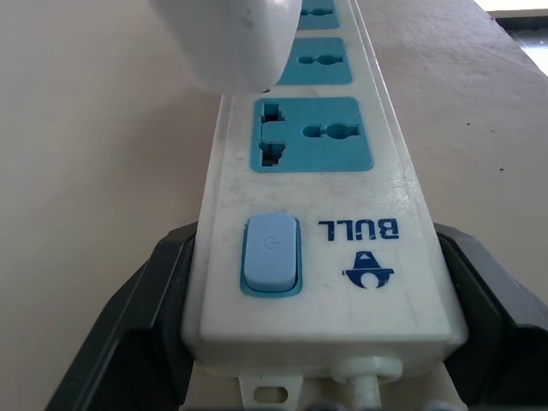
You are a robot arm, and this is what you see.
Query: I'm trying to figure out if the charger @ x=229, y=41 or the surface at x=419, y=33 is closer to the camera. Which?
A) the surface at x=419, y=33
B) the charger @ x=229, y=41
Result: B) the charger @ x=229, y=41
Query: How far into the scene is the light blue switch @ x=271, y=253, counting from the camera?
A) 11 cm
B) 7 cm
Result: B) 7 cm
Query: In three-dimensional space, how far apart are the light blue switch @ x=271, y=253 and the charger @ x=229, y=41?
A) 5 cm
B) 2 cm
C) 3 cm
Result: A) 5 cm
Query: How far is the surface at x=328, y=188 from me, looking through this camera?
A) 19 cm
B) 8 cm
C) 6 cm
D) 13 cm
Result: B) 8 cm
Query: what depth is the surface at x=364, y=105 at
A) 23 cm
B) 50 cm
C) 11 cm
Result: C) 11 cm
